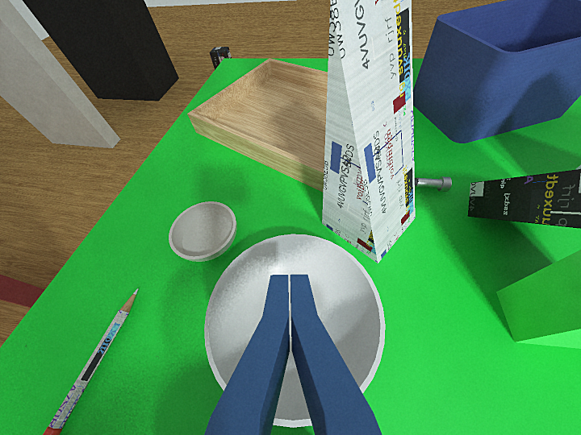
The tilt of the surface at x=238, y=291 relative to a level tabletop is 51 degrees.
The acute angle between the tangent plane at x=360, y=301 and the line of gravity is 36 degrees.
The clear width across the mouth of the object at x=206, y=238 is 6.1 cm.
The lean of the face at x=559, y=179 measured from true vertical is 0 degrees.
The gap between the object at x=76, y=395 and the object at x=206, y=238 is 4.5 cm.
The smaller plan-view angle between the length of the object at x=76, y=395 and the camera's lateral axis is 76 degrees.
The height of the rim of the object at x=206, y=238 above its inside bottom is 1.4 cm.
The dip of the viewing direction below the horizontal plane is 55 degrees.
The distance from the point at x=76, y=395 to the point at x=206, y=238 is 14.7 cm.
